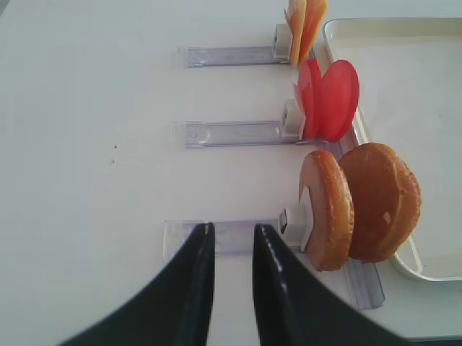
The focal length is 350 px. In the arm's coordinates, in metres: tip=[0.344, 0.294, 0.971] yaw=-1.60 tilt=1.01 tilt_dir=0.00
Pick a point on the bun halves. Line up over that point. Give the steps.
Bun halves: pixel (361, 205)
Going straight down, the gripper lands at: (242, 342)
Gap right in the picture ≈ 0.099 m
Gap up in the picture ≈ 0.089 m
Picture right, in the arm's axes = (cos(yaw), sin(yaw)) = (cos(-1.60), sin(-1.60)) = (-0.029, -1.000)
Picture up, in the arm's axes = (-sin(yaw), cos(yaw)) = (1.000, -0.029)
Move = gap right × picture right + gap up × picture up = 0.099 × (-0.029, -1.000) + 0.089 × (1.000, -0.029) = (0.086, -0.102) m
Goal = tip + move = (0.344, 0.294) + (0.086, -0.102) = (0.430, 0.192) m
Length of the move = √(0.086² + (-0.102)²) = 0.133 m
Already lined up (within 0.02 m)? 0.133 ≥ 0.02, so no
